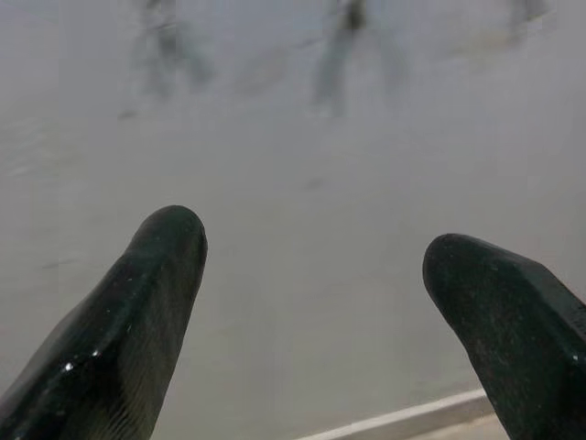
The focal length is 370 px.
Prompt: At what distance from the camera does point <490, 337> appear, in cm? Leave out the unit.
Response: 8

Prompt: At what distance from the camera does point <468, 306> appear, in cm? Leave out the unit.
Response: 8

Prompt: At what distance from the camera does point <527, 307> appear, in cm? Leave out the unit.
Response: 7

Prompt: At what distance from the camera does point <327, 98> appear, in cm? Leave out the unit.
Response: 48

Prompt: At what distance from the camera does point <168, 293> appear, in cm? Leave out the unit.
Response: 7

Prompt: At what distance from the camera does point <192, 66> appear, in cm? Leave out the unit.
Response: 44

